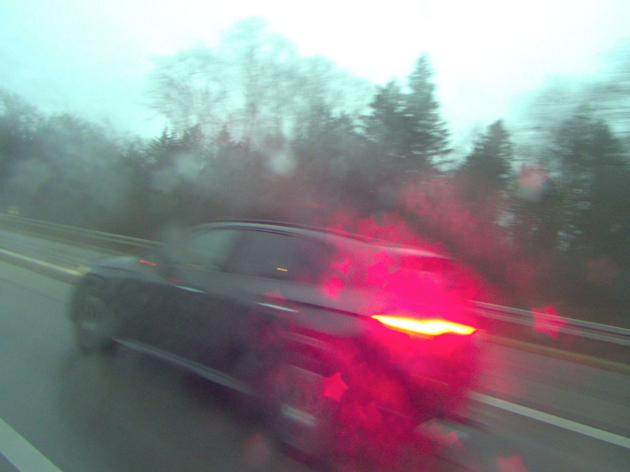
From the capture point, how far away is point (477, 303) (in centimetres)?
225

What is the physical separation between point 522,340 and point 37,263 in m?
14.3

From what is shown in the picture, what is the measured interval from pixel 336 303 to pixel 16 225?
26.8 m

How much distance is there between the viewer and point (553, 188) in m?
28.5

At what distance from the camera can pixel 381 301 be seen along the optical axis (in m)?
2.44

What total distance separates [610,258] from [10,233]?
36.8m

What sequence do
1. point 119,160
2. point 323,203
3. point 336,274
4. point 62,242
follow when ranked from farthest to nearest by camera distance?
point 323,203, point 119,160, point 62,242, point 336,274

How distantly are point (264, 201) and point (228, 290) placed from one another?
17855 mm

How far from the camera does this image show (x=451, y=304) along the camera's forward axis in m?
2.16

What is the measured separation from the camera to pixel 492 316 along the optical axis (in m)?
2.14

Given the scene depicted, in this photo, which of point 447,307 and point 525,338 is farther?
point 525,338

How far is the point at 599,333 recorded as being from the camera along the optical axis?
7263 millimetres

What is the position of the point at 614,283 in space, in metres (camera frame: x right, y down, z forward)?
(19.18, 2.91, 23.75)

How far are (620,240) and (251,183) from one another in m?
22.9

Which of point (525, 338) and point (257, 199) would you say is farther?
point (257, 199)

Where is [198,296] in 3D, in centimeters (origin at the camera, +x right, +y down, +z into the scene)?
(-98, 49, 332)

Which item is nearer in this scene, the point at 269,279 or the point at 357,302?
the point at 357,302

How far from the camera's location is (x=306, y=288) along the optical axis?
9.50 feet

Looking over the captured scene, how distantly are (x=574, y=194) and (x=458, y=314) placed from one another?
32.5m

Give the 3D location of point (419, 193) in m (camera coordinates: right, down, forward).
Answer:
(9.55, -3.77, 35.22)

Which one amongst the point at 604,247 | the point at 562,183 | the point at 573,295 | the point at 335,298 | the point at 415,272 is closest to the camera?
the point at 415,272

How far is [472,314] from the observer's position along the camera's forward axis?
2266 mm

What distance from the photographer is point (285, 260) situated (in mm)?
3358
